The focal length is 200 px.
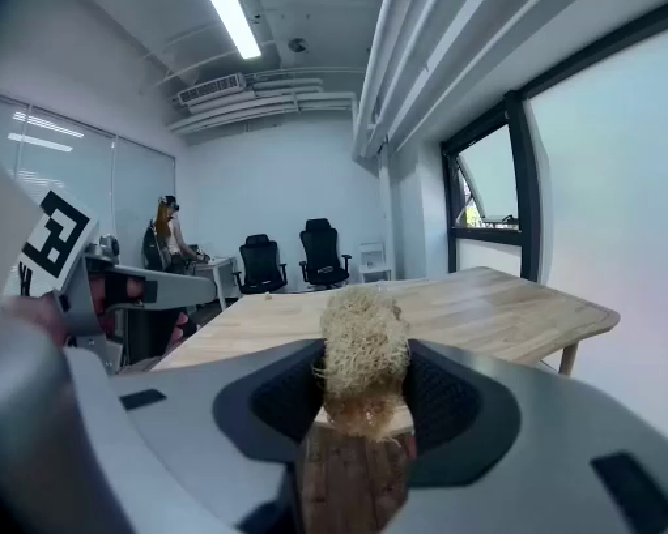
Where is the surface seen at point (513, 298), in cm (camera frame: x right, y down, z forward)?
(64.1, 13.3, 54.4)

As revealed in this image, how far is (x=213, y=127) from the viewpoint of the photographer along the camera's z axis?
257.7cm

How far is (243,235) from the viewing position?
285.0 centimetres

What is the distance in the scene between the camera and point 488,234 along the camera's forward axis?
1189 mm

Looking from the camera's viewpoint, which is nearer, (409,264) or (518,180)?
(518,180)

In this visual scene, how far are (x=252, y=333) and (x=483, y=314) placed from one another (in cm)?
76.0

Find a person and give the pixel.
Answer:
[164, 234]

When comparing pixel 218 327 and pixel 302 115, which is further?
pixel 302 115

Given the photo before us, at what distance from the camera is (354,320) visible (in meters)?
0.11

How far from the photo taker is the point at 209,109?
6.695 feet

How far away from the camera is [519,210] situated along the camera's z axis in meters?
0.82

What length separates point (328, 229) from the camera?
9.055 feet

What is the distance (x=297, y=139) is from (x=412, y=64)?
220.0 cm

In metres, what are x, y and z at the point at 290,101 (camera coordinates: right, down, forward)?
(-0.647, -2.144, 2.092)

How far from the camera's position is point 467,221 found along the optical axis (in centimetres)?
164.7

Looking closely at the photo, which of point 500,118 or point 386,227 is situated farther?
point 386,227

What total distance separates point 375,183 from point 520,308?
2595 mm

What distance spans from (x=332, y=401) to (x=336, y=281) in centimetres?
231.3
